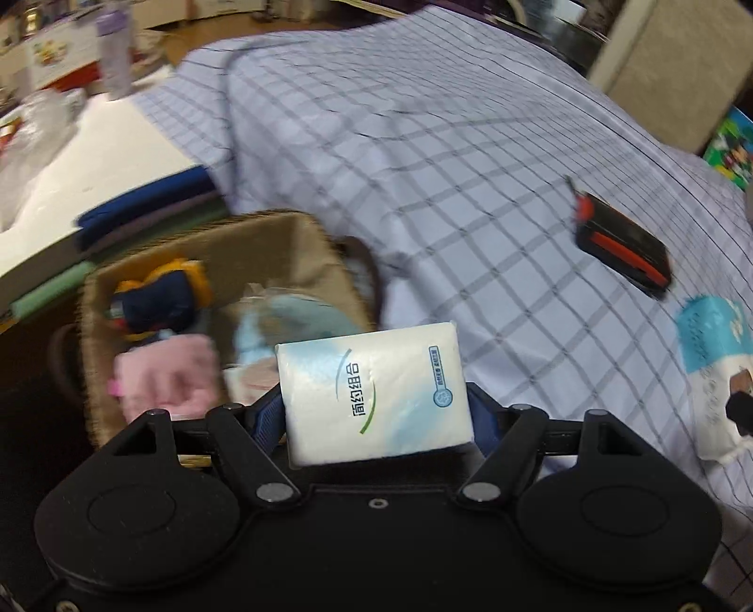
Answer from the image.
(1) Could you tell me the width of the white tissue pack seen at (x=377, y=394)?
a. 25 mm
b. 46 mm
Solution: b
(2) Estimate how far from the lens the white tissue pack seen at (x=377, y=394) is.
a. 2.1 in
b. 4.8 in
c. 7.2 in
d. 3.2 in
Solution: b
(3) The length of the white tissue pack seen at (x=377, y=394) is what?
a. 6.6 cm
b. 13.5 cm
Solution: a
